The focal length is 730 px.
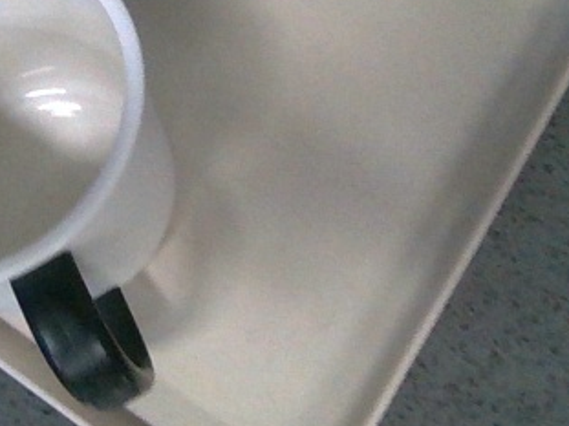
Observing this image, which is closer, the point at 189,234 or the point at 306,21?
the point at 189,234

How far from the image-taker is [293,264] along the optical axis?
237mm

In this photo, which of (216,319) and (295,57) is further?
(295,57)

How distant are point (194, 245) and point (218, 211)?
0.014 metres

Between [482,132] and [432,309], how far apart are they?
0.208 ft

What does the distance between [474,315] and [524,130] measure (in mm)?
64

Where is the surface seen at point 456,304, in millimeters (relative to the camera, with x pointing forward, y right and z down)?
(235, 53, 28)

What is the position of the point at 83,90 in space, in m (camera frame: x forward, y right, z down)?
(0.239, -0.068, -0.041)

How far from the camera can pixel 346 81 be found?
0.255 meters

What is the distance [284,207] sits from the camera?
0.242 m

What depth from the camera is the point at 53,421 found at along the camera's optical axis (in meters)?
0.224

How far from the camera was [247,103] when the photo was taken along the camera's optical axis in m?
0.253

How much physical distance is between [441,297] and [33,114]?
15.1 cm

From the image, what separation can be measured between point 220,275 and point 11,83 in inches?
3.65

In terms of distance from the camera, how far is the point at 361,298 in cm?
23.4

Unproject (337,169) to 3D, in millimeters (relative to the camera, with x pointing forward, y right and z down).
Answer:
(246, 17, -15)

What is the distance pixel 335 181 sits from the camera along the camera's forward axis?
24.5 cm

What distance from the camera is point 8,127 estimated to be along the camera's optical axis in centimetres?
24.8

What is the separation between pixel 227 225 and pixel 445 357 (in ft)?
0.260

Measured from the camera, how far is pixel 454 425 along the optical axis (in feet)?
0.737
